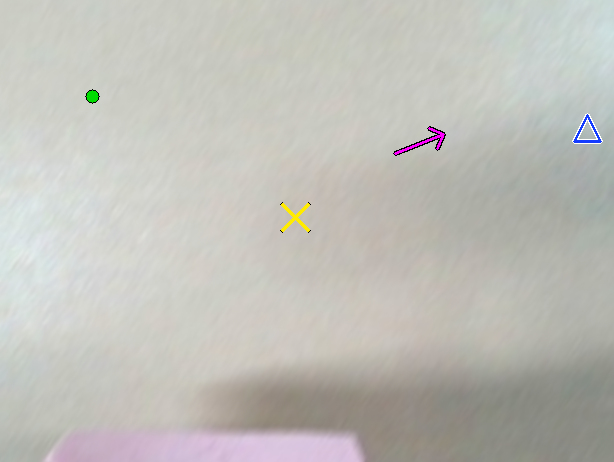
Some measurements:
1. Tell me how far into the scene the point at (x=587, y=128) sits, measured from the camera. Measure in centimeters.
21.8
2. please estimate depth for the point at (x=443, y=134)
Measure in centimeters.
21.9
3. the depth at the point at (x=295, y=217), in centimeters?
22.0
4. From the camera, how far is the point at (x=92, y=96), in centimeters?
22.0
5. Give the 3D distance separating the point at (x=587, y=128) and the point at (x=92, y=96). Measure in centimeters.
12.9
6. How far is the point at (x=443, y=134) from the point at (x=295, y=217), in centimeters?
4.4
